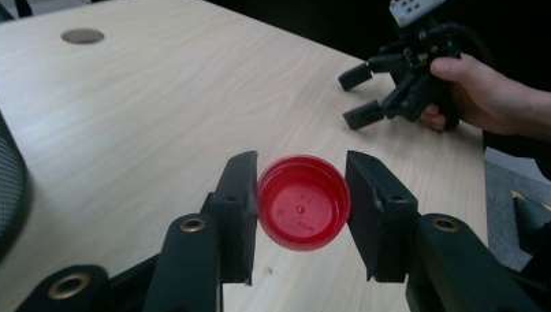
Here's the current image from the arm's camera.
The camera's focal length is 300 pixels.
Prompt: Please give distance of the red bottle cap located at (301, 201) from the spot at pixel (379, 190).
[a] 1.4 centimetres
[b] 0.8 centimetres
[c] 2.6 centimetres
[d] 0.4 centimetres
Response: [c] 2.6 centimetres

Prompt: Please report the distance between the lens and the red bottle cap located at (301, 201).
[a] 5.2 centimetres
[b] 9.7 centimetres
Response: [b] 9.7 centimetres

Prompt: What is the direct line distance between the spot at pixel (494, 211) and the spot at pixel (439, 6)?
[a] 26.2 centimetres
[b] 123.9 centimetres
[c] 269.5 centimetres
[d] 56.9 centimetres
Response: [b] 123.9 centimetres

Prompt: What's farther from the viewpoint: the spot at pixel (194, 55) or the spot at pixel (121, 141)?
[a] the spot at pixel (194, 55)
[b] the spot at pixel (121, 141)
Response: [a] the spot at pixel (194, 55)

Prompt: Report the depth value at the spot at pixel (379, 190).
[a] 8.0 centimetres
[b] 47.6 centimetres
[c] 14.5 centimetres
[d] 26.2 centimetres
Response: [a] 8.0 centimetres

Prompt: How far does the camera sit from the spot at pixel (187, 248)?
[a] 19.6 centimetres
[b] 11.0 centimetres
[c] 6.1 centimetres
[d] 35.0 centimetres
Response: [c] 6.1 centimetres

Prompt: Give me the depth of the spot at pixel (283, 121).
[a] 63.5 centimetres
[b] 33.1 centimetres
Response: [b] 33.1 centimetres

Prompt: What's the range from the camera to the spot at pixel (494, 211)?
[a] 245.9 centimetres
[b] 120.1 centimetres
Response: [b] 120.1 centimetres

